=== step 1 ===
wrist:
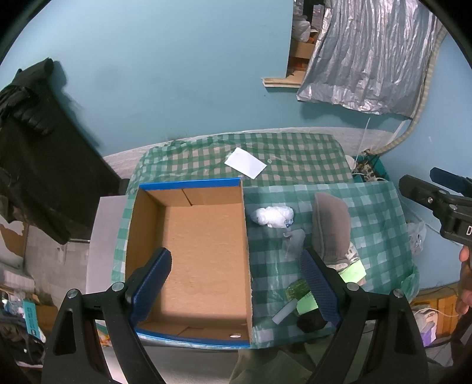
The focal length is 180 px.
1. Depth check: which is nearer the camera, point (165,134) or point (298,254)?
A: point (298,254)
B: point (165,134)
A
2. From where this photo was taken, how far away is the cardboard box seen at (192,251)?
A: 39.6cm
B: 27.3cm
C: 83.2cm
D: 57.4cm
A
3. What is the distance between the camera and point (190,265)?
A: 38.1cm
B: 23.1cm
A
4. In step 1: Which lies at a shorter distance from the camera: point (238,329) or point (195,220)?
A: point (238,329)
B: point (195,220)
A
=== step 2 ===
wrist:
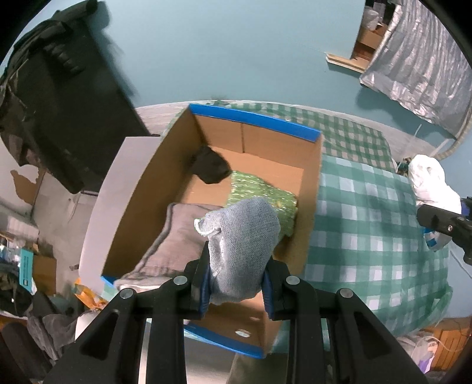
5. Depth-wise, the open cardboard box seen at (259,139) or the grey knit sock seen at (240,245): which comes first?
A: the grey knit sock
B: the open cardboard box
A
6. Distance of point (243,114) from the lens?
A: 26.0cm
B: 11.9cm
A
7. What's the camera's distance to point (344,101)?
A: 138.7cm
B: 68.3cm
B
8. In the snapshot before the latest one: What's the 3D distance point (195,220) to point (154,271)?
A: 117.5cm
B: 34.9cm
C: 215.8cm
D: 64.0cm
B
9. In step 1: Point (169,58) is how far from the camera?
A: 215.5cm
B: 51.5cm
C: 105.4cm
B
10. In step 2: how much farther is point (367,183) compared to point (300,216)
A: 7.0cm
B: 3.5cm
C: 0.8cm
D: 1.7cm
A
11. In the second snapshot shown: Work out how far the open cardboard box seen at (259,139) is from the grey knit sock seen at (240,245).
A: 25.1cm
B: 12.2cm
A
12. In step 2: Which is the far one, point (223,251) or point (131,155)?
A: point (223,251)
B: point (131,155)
B
